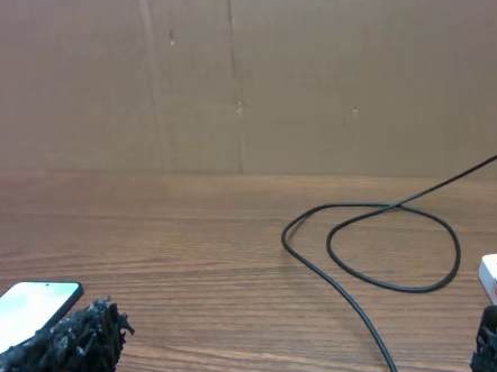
**Report the distance the phone at 34,304 lies ahead of the fingertips along the gripper's heading.
A. 105 millimeters
B. 199 millimeters**
B

**How far left or right should I steer the arm to line up with the phone at 34,304?
A. 262 millimeters right
B. 262 millimeters left**
B

